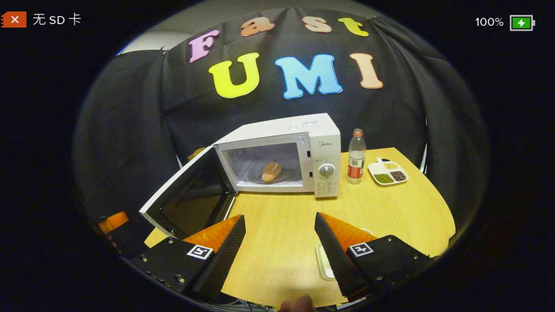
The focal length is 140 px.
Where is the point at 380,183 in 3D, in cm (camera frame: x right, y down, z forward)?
(36.4, 9.8, 38.7)

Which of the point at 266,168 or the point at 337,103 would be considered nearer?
the point at 266,168

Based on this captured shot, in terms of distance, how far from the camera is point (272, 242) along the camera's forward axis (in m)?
0.312

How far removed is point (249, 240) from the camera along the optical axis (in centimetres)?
32.5

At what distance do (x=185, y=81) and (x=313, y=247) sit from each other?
3.824 feet

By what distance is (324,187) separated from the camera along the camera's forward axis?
1.306ft

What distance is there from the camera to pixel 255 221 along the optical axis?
392 millimetres

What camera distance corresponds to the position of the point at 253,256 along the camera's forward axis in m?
0.270

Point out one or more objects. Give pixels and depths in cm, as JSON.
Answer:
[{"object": "table", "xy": [390, 208], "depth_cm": 29.6}, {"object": "food", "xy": [271, 170], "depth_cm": 52.3}]

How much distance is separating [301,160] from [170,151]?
88.9cm

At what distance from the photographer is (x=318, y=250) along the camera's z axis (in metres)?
0.255

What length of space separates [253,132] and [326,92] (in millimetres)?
512

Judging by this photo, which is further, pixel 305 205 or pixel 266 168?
pixel 266 168

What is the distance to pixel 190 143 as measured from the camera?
0.811 metres

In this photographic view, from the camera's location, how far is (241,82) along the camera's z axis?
66.7cm

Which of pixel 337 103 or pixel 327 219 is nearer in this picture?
pixel 327 219

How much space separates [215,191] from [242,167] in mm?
192

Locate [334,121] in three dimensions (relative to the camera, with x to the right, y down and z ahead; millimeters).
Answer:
(327, -252, 734)
